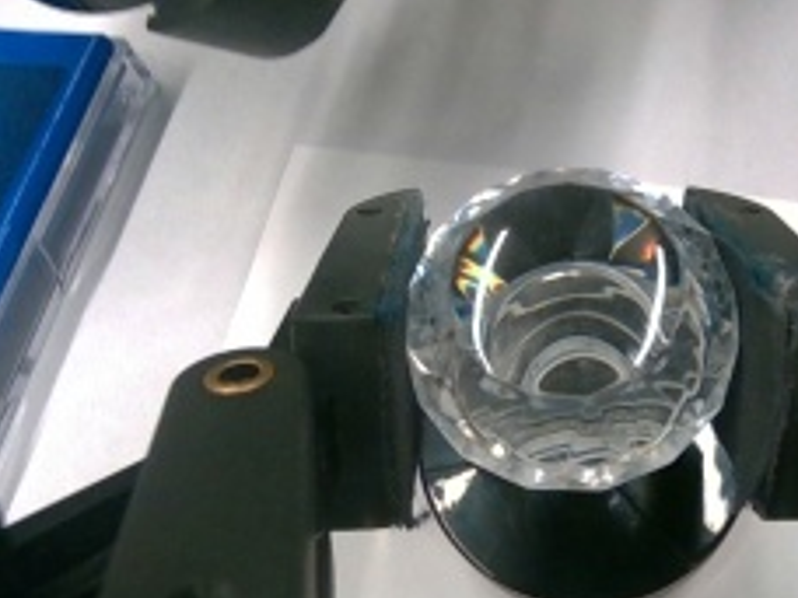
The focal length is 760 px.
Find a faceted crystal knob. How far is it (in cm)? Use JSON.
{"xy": [572, 302], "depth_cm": 9.1}
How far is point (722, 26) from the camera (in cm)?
16.9
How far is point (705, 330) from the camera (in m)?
0.09
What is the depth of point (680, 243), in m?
0.10
